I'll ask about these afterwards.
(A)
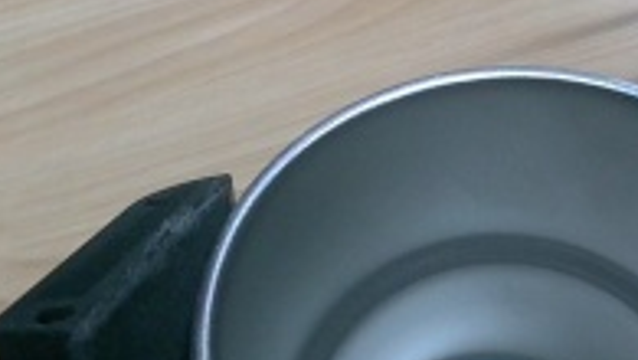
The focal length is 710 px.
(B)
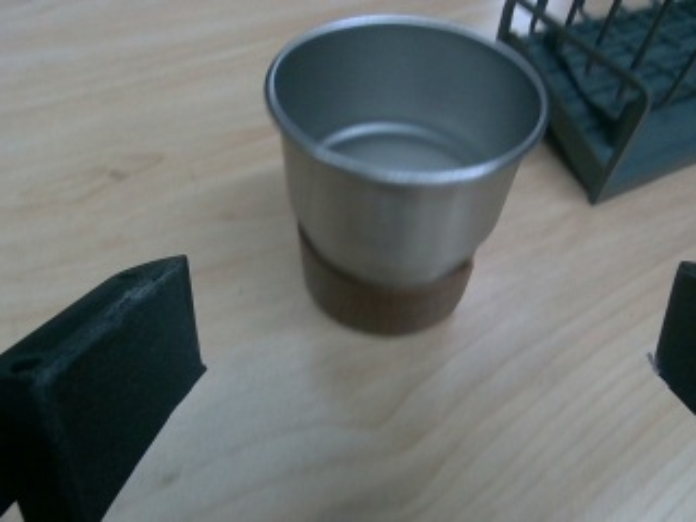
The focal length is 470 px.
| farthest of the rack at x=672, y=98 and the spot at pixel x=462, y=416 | rack at x=672, y=98 |
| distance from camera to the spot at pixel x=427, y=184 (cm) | 11.2 |
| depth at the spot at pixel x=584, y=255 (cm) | 20.2 |
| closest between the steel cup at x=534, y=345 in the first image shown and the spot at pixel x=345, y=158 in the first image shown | spot at pixel x=345, y=158 in the first image shown |
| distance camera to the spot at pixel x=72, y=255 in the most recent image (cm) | 20.1 |
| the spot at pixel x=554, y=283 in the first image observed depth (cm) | 10.7 |
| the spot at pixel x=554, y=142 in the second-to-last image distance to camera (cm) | 9.5 |
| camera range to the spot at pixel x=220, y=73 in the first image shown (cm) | 24.4 |
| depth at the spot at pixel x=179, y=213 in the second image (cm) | 21.5 |
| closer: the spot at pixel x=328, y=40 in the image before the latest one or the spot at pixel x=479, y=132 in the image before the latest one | spot at pixel x=479, y=132 in the image before the latest one |
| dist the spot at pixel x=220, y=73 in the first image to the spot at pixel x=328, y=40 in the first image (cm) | 3.7 |
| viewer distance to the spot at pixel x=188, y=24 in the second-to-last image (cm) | 26.4 |
